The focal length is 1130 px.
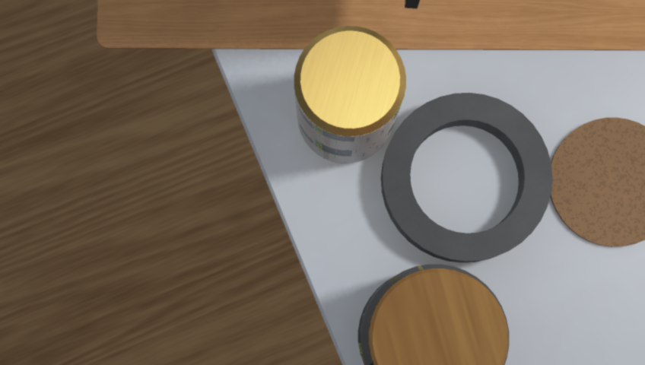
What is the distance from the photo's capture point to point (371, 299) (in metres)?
0.70

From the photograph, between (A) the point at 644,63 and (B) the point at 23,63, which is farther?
(B) the point at 23,63

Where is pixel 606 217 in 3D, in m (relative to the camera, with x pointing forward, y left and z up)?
(0.767, -0.193, -0.024)

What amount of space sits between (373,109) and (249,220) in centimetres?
98.2

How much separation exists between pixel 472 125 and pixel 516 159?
0.04 metres

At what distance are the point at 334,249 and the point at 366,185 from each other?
49 mm

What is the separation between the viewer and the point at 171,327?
160.4 cm

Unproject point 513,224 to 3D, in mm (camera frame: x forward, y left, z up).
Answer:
(746, -126, -28)

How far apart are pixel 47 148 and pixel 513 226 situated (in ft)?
3.40

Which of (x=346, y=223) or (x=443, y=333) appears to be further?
(x=346, y=223)

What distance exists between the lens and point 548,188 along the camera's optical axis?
74.9cm

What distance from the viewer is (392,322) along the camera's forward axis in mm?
665

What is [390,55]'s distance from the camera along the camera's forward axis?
659 millimetres

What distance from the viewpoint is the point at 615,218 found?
0.77 m

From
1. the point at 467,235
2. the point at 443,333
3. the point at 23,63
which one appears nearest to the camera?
the point at 443,333

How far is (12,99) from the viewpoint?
64.71 inches

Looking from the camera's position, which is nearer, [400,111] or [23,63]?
[400,111]

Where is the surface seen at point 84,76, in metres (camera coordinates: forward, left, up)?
(1.648, 0.347, 0.155)

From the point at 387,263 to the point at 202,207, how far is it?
2.907 feet

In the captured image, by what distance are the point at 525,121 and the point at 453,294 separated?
0.491 ft

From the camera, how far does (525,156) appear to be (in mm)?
751

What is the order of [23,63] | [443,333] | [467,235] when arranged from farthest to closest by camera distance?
1. [23,63]
2. [467,235]
3. [443,333]

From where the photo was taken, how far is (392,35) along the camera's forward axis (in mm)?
783
